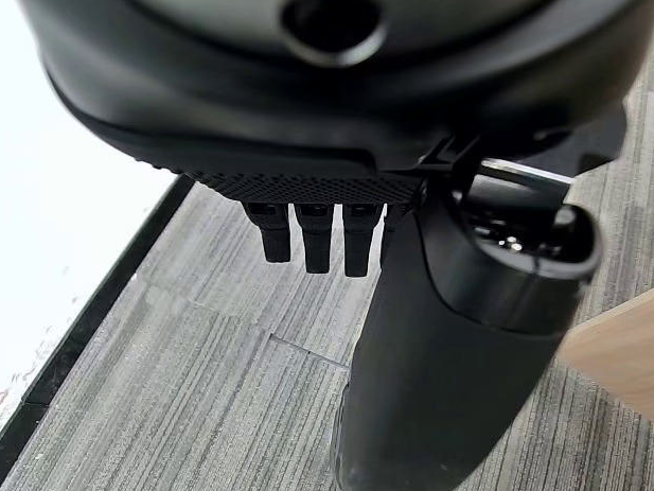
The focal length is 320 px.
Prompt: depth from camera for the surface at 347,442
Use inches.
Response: 3.9 inches

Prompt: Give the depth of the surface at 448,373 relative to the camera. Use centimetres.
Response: 6.8 centimetres

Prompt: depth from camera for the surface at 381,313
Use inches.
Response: 3.2 inches

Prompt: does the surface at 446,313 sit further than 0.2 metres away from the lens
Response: No

